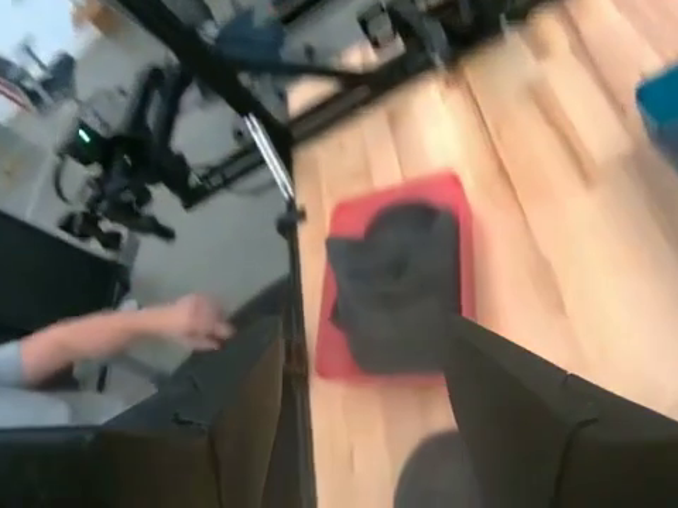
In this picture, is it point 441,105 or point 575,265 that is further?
point 441,105

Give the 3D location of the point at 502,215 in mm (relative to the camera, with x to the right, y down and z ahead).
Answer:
(206, -49, 585)

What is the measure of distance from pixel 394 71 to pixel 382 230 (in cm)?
36.4

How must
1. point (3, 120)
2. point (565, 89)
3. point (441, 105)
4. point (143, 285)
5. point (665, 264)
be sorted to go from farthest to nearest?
point (3, 120), point (143, 285), point (441, 105), point (565, 89), point (665, 264)

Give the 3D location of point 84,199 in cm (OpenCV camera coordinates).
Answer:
(-44.3, -9.5, 77.5)

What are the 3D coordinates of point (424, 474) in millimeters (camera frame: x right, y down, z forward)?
(87, 225, 464)

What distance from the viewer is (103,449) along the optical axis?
0.033 meters

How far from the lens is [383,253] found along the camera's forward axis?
1.806 feet

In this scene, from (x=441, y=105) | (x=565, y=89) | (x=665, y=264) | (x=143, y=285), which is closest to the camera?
(x=665, y=264)

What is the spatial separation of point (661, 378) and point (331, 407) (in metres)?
0.361

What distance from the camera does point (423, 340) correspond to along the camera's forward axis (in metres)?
0.489

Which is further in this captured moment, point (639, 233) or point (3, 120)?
point (3, 120)

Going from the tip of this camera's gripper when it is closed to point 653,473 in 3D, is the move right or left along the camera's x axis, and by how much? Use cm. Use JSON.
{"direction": "right", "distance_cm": 2.6}

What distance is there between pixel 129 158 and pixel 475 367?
87.2cm

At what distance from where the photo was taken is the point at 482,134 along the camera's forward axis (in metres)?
0.658

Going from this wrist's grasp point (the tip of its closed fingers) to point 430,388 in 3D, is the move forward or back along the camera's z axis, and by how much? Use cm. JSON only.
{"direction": "forward", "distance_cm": 42.5}

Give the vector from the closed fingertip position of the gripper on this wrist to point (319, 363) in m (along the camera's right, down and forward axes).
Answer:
(-0.032, 0.121, 0.474)

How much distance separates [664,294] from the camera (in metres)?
0.451

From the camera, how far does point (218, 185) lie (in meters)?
0.964

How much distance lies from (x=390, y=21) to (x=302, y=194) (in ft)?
1.110

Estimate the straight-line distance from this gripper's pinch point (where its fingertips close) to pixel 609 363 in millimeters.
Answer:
434

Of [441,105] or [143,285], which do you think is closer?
[441,105]

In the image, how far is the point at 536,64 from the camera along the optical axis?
0.661 metres

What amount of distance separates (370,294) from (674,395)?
29.8 cm

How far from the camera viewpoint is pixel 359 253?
1.839 ft

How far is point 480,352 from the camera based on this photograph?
0.085 meters

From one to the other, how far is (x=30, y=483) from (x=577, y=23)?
0.795m
